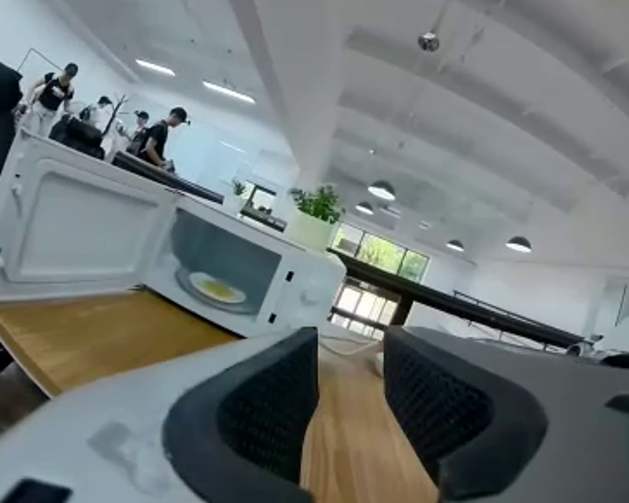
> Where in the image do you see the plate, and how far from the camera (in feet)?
213,286, 2.2 ft
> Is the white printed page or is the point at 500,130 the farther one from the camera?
I can't spot any white printed page.
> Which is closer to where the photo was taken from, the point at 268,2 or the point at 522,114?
The point at 268,2
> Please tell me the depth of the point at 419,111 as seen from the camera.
11.6 ft
